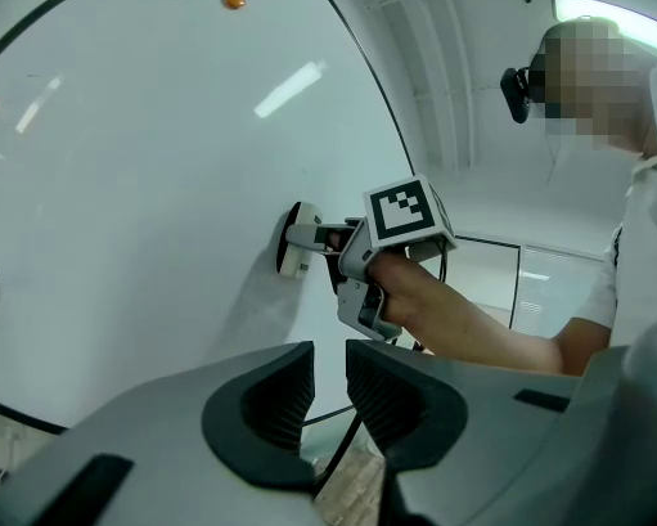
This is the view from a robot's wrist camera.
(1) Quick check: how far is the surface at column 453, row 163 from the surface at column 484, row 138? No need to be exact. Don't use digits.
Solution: fifty-two centimetres
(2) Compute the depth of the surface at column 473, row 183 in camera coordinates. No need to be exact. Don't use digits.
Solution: two hundred three centimetres
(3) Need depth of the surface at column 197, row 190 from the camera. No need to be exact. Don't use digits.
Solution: eighteen centimetres
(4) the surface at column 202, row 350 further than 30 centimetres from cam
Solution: no
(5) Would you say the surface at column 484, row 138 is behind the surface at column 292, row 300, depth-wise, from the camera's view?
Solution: yes
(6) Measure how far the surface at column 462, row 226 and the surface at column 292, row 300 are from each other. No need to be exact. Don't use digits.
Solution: two hundred thirty-eight centimetres
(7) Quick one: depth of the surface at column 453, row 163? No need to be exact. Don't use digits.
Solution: two hundred ten centimetres
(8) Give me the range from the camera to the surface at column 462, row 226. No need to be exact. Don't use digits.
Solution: one hundred ninety-nine centimetres
